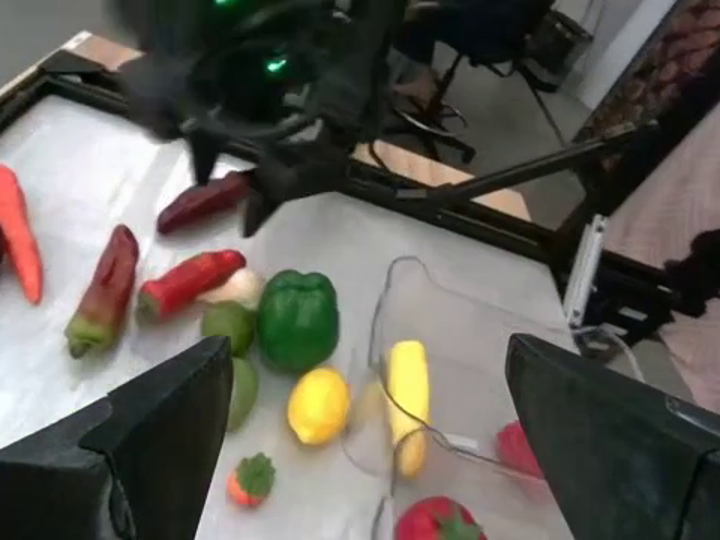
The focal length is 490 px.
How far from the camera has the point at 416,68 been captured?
280.3 centimetres

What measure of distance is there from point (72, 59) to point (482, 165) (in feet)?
8.41

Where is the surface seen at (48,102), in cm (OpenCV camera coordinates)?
(-37.9, -20.4, 56.4)

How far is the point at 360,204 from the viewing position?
0.67 m

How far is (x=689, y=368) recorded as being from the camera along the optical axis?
92.61 inches

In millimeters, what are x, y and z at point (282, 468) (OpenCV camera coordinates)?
(-61, 157, 379)

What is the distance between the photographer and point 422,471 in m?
0.43

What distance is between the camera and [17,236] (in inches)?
15.59

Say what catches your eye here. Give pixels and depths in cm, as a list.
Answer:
- carrot (8, 225): 39.9 cm
- yellow corn (410, 381): 45.8 cm

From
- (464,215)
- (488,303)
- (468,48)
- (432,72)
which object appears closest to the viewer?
(488,303)

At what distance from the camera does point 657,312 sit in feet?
2.63

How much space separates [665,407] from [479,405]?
454 millimetres

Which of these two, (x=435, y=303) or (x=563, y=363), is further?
(x=435, y=303)

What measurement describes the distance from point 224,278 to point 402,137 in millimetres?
2494

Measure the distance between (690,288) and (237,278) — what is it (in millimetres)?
733

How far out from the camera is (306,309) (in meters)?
0.40

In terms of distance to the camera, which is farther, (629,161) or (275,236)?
(629,161)

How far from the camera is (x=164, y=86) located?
0.934ft
